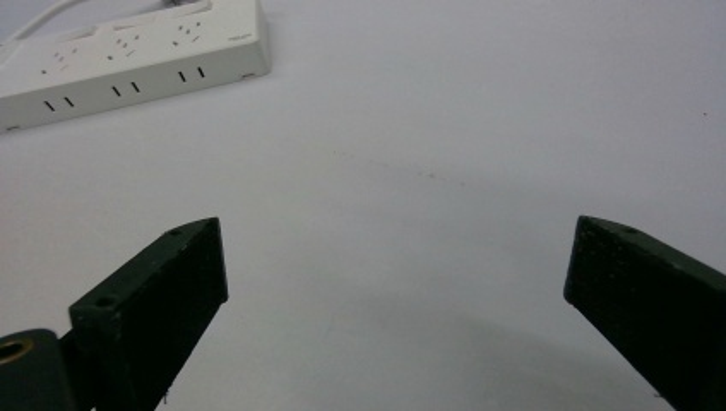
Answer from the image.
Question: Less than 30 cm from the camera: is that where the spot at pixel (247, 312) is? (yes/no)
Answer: Yes.

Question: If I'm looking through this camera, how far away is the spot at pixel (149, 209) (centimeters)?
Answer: 18.5 cm.

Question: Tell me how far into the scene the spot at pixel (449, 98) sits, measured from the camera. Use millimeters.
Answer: 211 mm.

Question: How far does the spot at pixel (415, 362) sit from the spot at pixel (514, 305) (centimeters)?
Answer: 4.1 cm.

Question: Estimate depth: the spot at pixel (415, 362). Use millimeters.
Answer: 124 mm.

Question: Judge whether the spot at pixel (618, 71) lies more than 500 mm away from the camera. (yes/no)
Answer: No.

